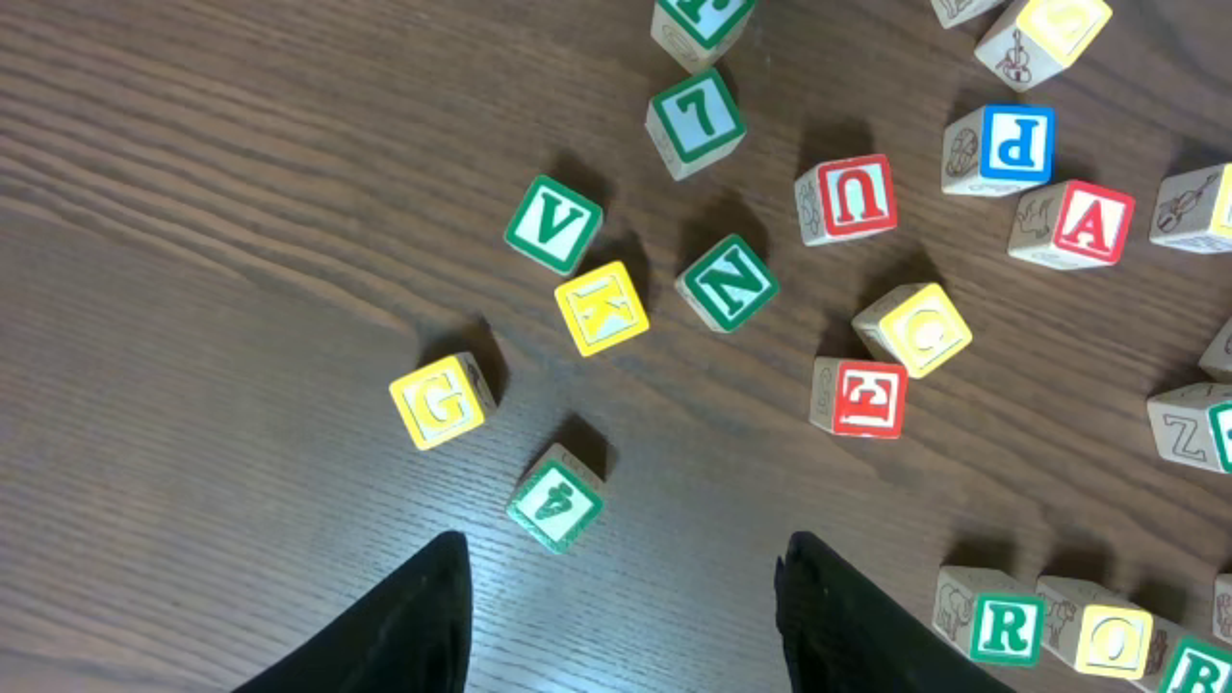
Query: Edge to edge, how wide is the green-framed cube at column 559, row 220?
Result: My estimate is 0.030 m.
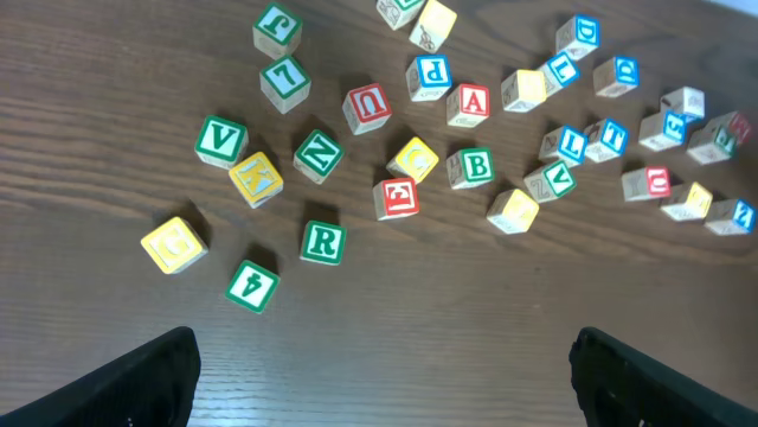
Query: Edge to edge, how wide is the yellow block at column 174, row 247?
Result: My estimate is 0.032 m.
